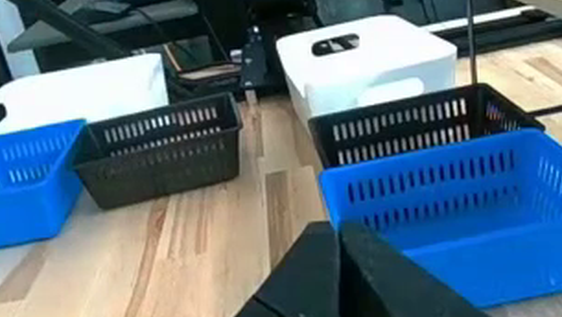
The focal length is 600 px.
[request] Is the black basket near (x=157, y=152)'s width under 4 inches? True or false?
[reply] false
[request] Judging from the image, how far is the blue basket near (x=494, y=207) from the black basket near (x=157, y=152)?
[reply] My estimate is 0.283 metres.
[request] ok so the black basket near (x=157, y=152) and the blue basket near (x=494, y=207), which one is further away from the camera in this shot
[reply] The black basket is further away.
